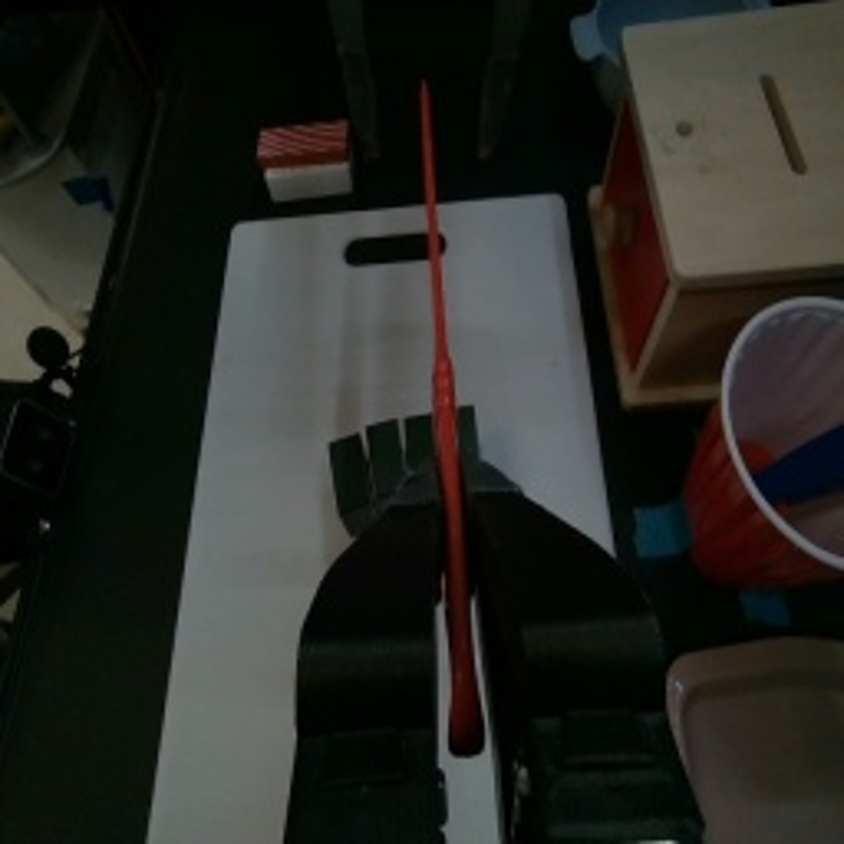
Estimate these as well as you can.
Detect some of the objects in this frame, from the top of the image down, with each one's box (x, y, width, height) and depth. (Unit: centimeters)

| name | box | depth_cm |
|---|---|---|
| wooden box | [590, 0, 254, 406] | 26.9 |
| red and white box | [257, 119, 96, 82] | 41.9 |
| white cutting board | [148, 195, 465, 649] | 38.0 |
| red plastic cup | [682, 297, 162, 290] | 26.9 |
| blue utensil | [755, 425, 89, 79] | 25.0 |
| beige plastic tray | [666, 636, 178, 208] | 27.4 |

